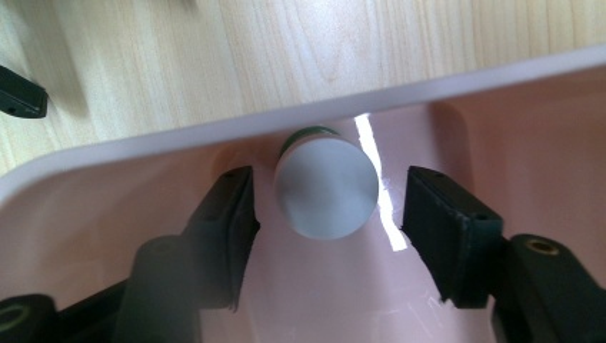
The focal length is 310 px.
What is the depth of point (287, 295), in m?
0.18
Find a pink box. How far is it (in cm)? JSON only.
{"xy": [179, 140], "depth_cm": 4.4}
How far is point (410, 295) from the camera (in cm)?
18.5
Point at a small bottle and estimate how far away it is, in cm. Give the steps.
Pixel: (328, 189)
Endpoints: (275, 182), (378, 182)
Apparent span = 378 - 275 = 103 px
Physical span ~ 3.9 cm
Distance = focal length * physical span / apparent span = 310 * 3.9 / 103 = 11.7 cm
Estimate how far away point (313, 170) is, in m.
0.12
